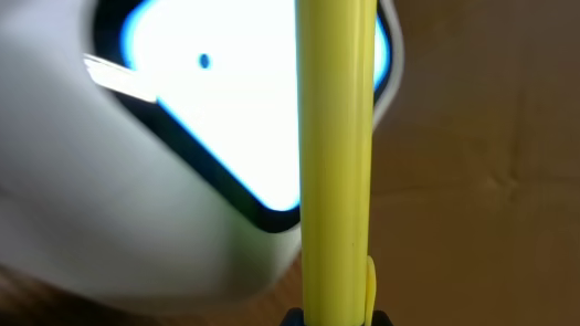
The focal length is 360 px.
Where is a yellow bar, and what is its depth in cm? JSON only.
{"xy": [335, 21], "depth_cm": 5.5}
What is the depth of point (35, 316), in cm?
10.1
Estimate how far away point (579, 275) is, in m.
0.22
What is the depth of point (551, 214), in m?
0.20
